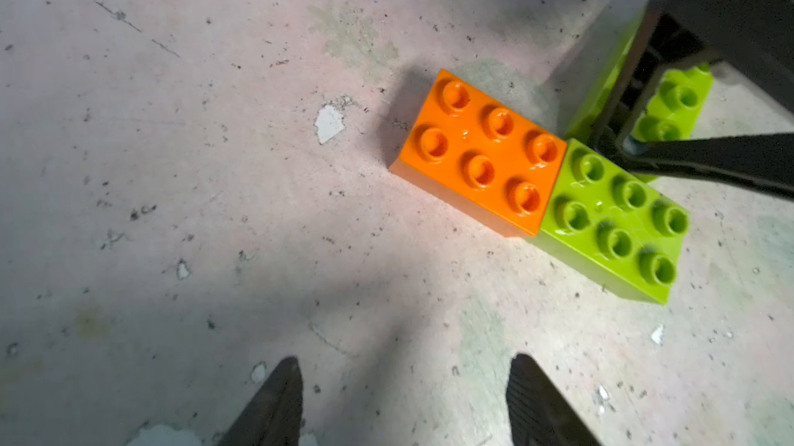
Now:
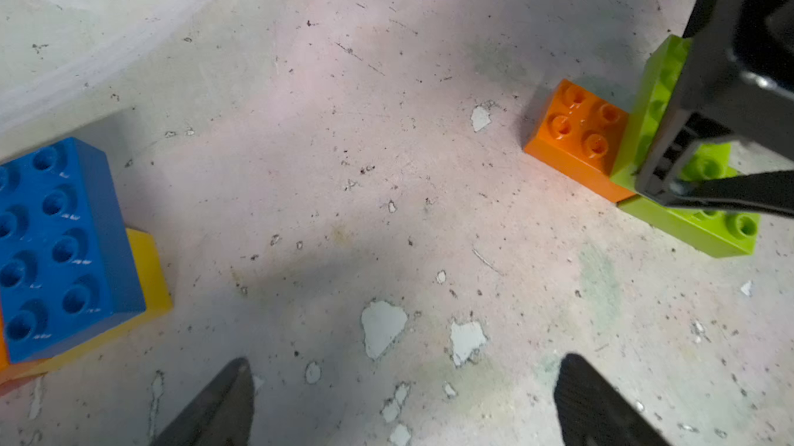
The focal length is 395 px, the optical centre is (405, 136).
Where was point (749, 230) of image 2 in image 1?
[664, 273]
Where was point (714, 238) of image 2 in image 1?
[624, 283]
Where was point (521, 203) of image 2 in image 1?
[383, 247]
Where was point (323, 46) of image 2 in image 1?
[73, 6]
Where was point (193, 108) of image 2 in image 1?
out of view
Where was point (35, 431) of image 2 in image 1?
out of view
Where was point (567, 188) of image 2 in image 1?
[448, 220]
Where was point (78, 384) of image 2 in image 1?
out of view
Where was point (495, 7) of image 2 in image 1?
out of view
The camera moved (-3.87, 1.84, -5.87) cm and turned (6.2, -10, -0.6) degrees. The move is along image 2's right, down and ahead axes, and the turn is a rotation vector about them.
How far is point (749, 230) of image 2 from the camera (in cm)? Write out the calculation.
Same point in image 1: (664, 273)
Lens distortion: small, but non-square pixels can throw off triangulation
Estimated depth ≈ 16.1 cm
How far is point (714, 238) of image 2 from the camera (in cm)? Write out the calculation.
Same point in image 1: (624, 283)
Lens distortion: small, but non-square pixels can throw off triangulation
Estimated depth ≈ 16.4 cm
